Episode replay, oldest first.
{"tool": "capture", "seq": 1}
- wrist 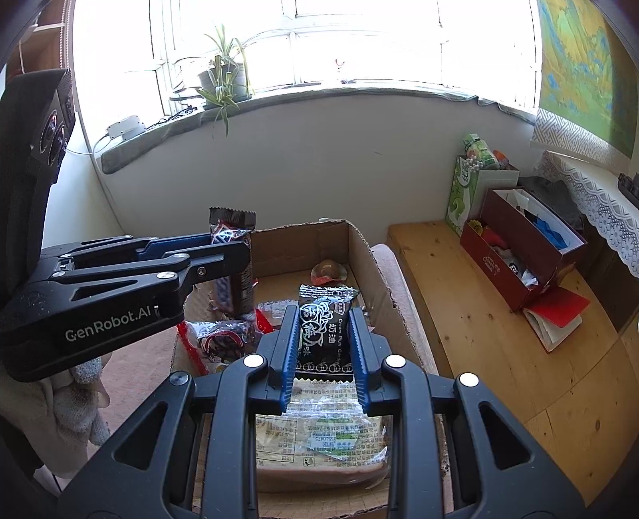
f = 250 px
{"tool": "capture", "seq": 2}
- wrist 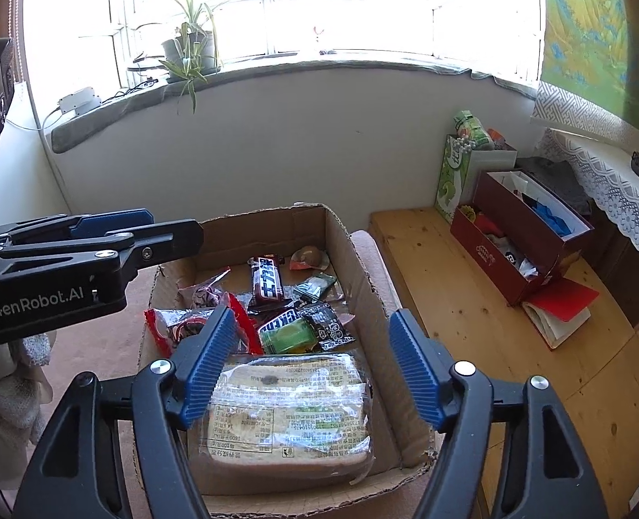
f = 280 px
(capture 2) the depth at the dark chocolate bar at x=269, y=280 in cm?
25.9 centimeters
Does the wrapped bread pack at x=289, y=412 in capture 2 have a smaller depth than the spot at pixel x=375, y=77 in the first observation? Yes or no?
yes
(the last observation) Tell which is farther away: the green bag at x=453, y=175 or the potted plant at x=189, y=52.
the green bag
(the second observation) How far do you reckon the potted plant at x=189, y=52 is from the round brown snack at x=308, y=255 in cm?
44.5 centimeters
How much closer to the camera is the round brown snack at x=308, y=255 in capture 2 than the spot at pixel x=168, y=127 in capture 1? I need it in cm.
22.5 centimeters
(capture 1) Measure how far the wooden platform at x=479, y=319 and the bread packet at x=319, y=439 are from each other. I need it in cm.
51.8 centimeters
